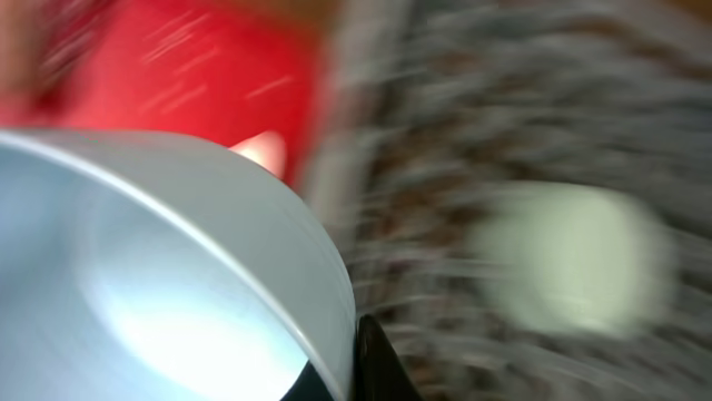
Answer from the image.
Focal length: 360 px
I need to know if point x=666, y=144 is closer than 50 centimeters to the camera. Yes.
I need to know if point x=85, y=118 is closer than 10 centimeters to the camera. No.
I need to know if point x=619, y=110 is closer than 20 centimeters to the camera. No.
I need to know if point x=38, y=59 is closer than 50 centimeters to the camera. Yes.
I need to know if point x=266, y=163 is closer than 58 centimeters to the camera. Yes.
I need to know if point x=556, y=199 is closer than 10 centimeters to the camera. No.
